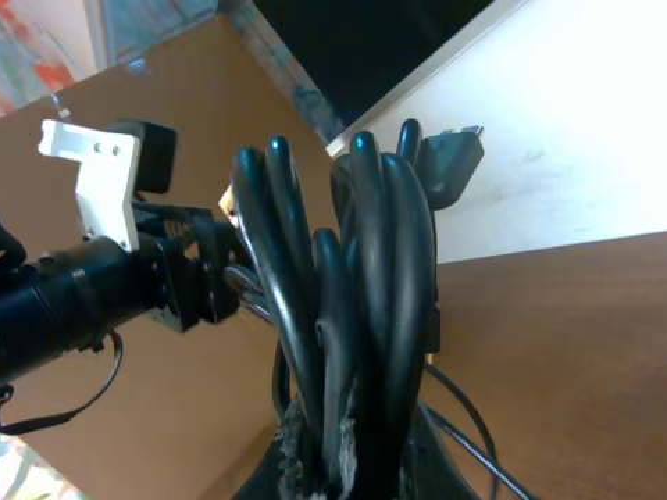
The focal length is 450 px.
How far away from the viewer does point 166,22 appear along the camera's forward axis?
211.9cm

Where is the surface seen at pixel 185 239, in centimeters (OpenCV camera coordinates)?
(-9.4, -0.7, 29.7)

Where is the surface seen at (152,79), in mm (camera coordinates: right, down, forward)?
(-389, -368, 1004)

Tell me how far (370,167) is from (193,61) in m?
1.093

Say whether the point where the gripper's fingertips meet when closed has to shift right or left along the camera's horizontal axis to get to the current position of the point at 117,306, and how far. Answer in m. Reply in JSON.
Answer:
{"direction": "left", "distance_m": 0.136}

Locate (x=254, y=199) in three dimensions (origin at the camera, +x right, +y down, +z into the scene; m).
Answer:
(-0.014, -0.009, 0.080)

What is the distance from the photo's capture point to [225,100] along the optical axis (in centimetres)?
105.8

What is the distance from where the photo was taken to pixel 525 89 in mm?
618

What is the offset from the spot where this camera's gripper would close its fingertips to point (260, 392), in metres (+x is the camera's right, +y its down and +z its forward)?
(-0.164, 0.276, 0.905)

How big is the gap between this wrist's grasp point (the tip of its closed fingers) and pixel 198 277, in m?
0.223

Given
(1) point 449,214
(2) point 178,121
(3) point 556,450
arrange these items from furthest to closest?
(2) point 178,121 → (1) point 449,214 → (3) point 556,450

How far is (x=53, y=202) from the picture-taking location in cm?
89.4

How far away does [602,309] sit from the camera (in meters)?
0.551

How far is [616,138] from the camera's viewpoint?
0.560 m

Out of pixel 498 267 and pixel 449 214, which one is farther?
pixel 449 214

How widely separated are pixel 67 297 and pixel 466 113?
645mm

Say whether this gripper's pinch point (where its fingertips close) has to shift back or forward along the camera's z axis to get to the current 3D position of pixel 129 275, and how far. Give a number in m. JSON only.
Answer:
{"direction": "forward", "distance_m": 0.191}

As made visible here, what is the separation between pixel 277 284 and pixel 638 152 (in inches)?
25.06

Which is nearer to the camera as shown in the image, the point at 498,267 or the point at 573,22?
the point at 573,22

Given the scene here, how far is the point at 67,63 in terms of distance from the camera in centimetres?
265.5

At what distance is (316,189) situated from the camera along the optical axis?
1.115 m

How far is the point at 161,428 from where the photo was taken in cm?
92.4

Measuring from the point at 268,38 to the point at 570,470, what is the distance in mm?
1090

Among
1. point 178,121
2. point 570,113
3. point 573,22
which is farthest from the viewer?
point 178,121

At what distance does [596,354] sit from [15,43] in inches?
124.60

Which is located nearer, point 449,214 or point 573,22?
point 573,22

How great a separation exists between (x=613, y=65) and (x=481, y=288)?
441mm
